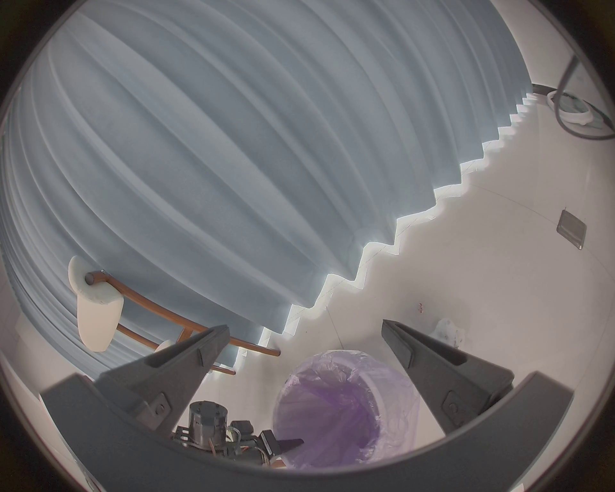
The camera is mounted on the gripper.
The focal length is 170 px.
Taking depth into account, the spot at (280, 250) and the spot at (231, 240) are 6.6 in apart.
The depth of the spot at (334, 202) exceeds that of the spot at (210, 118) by 9.8 in.
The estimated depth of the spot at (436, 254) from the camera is 18.4 in.
